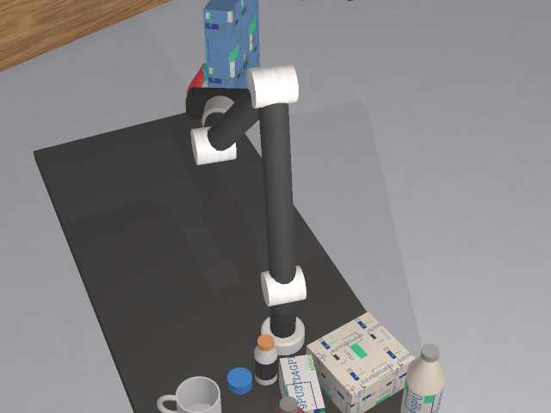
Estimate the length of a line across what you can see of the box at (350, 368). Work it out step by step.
Real size: about 16.8 cm
Endpoints: (320, 387), (397, 341)
Size in the image = sqrt((397 - 320)^2 + (387 - 341)^2) = 90 px
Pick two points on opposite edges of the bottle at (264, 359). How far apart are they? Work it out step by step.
Real size: about 4.0 cm
Endpoints: (255, 359), (276, 359)
Size in the image = 276 - 255 = 21 px
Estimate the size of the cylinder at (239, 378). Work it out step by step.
Real size: about 5.0 cm
Endpoints: (239, 367), (239, 394)
Size in the image = 394 - 367 = 27 px
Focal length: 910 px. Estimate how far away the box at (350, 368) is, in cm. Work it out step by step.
Depth = focal length * real size / size in the image = 910 * 16.8 / 90 = 169.9 cm
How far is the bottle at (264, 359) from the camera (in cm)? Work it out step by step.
Depth = focal length * real size / size in the image = 910 * 4.0 / 21 = 173.3 cm
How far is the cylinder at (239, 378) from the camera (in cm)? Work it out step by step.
Depth = focal length * real size / size in the image = 910 * 5.0 / 27 = 168.5 cm
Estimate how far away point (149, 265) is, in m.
1.944
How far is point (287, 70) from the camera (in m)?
1.460
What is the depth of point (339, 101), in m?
3.503
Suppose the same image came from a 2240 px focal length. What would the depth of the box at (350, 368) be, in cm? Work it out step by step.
Depth = focal length * real size / size in the image = 2240 * 16.8 / 90 = 418.1 cm
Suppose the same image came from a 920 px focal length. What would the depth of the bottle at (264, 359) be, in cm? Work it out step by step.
Depth = focal length * real size / size in the image = 920 * 4.0 / 21 = 175.2 cm
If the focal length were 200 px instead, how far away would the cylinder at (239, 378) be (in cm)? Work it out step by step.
Depth = focal length * real size / size in the image = 200 * 5.0 / 27 = 37.0 cm
